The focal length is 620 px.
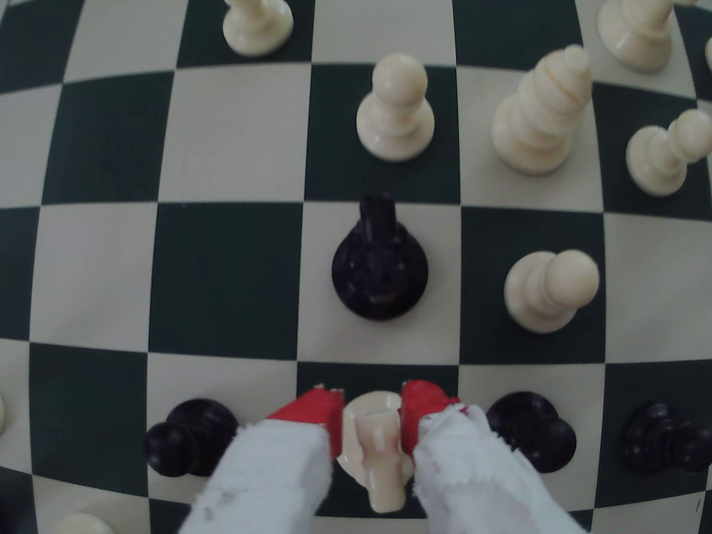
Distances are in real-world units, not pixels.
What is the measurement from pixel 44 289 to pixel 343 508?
0.311ft

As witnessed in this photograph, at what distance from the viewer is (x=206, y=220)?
144 millimetres

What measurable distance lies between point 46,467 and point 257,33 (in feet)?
0.42

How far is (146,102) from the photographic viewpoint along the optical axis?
0.15m

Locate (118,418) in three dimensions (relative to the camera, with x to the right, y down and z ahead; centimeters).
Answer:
(-5.9, 3.7, 13.8)

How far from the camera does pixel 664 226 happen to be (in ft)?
0.46

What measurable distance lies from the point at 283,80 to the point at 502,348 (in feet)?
0.28

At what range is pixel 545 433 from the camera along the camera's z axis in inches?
4.27

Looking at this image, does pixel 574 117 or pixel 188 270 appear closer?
pixel 574 117

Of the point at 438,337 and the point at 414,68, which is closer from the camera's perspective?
the point at 414,68

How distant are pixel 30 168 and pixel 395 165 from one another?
101 millimetres

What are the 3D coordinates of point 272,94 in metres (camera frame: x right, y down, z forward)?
(-0.021, -0.044, 0.148)

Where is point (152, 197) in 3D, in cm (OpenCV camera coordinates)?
(-5.1, -1.8, 14.5)

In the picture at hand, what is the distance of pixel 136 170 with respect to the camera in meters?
0.15

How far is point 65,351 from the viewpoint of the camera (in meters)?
0.14

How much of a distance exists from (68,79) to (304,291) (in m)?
0.10

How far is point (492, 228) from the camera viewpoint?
5.56 inches

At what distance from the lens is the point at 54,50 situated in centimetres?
15.4

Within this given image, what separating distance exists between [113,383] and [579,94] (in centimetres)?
12.5

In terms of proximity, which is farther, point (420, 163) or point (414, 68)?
point (420, 163)

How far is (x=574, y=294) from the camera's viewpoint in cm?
11.1
